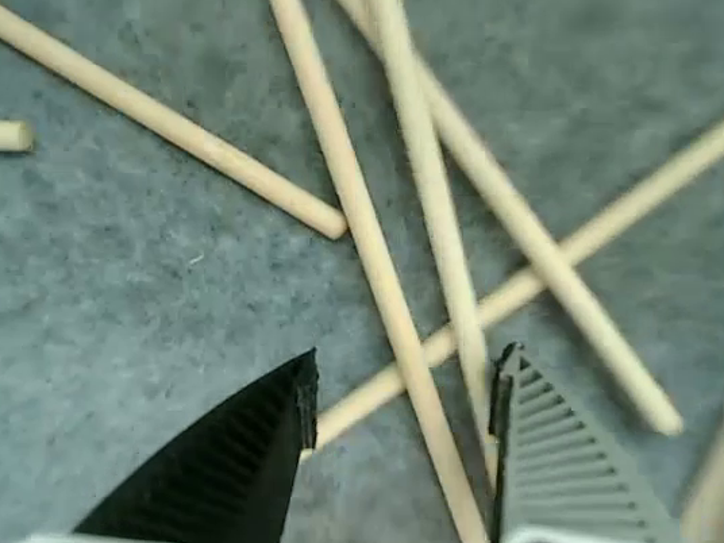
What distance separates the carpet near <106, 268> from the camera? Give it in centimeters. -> 12.7 cm
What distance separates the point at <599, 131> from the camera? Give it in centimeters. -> 12.7 cm
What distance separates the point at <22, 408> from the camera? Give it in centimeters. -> 13.0 cm
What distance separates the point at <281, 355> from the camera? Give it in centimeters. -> 13.0 cm
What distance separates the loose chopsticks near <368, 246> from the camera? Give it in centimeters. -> 12.6 cm
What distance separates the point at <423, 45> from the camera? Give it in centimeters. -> 12.4 cm
